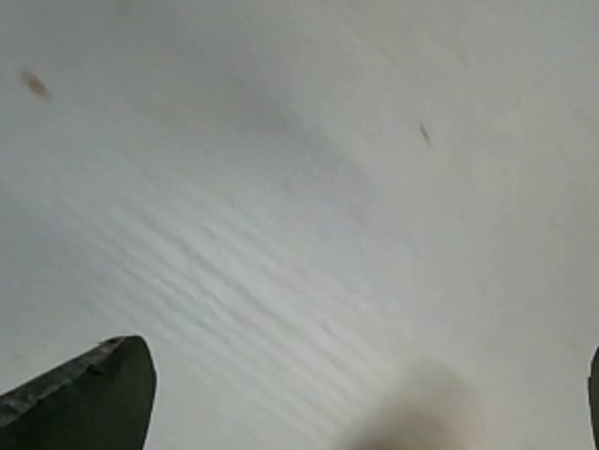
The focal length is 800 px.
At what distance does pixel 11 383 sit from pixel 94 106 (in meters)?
0.084

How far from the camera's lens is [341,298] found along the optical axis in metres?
0.242

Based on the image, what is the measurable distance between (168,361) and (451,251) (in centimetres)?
9.1

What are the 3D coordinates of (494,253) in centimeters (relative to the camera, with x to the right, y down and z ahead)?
(6.1, 0.9, 24.5)

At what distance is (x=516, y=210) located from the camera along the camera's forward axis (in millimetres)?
242

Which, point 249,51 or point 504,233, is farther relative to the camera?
point 504,233

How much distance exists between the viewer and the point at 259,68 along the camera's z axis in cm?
21.8

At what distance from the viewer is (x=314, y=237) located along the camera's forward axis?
0.771 feet

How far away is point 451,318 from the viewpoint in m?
0.250

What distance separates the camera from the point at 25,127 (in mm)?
214

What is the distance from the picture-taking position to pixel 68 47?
21.0cm

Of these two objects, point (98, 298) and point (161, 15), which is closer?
point (161, 15)

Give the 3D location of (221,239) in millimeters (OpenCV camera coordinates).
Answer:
(-22, 4, 231)

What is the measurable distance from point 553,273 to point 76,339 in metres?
0.146

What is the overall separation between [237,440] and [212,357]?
31 millimetres

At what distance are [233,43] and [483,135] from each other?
76 millimetres

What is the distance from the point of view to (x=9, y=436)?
10.1 centimetres

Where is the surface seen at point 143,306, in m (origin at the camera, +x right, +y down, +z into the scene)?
(-0.044, 0.023, 0.234)

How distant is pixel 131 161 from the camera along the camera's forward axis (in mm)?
221

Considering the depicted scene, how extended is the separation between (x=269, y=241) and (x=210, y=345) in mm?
37

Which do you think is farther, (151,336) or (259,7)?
(151,336)
